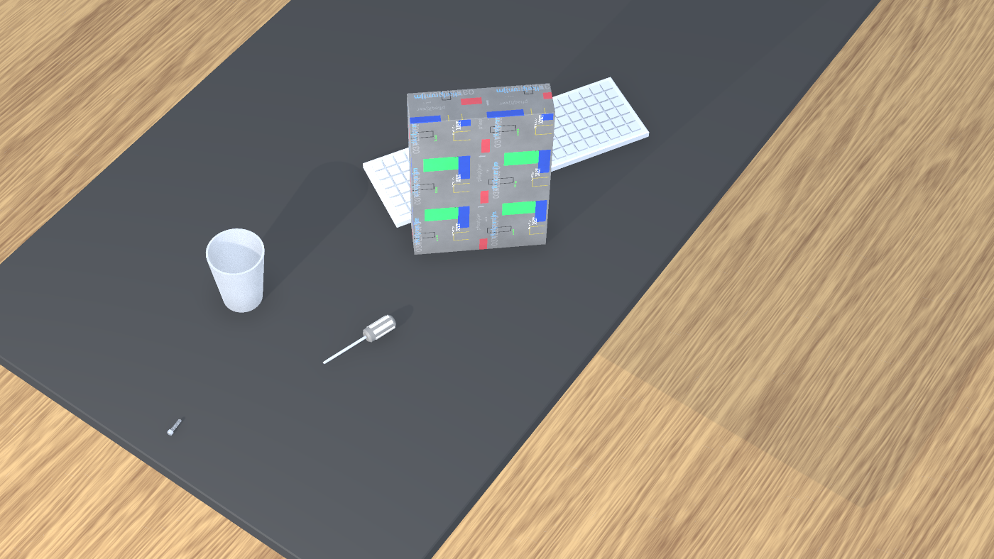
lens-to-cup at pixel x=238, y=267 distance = 2.47 m
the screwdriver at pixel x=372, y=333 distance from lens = 2.43 m
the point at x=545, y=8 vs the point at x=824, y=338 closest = the point at x=545, y=8
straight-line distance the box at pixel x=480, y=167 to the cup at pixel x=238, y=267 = 0.39 m
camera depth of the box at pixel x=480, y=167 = 2.39 m
